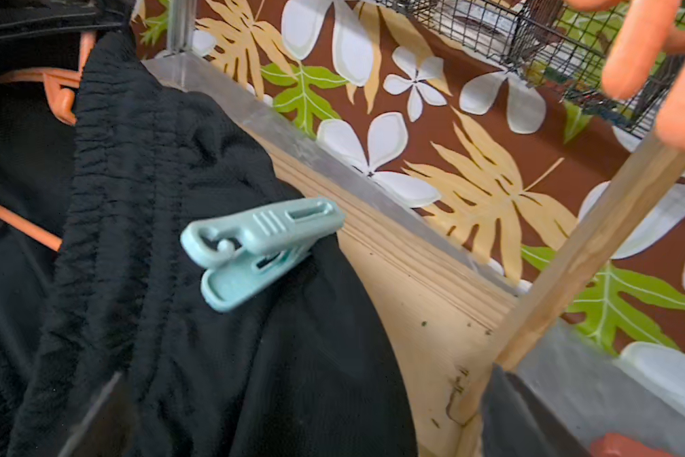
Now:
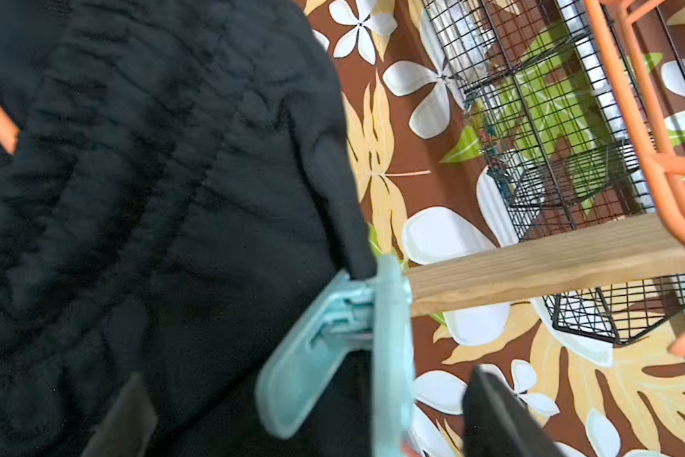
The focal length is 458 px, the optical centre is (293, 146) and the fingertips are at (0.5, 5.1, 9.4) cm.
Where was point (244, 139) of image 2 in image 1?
[192, 177]
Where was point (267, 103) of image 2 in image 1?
[192, 148]
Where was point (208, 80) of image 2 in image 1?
[156, 156]
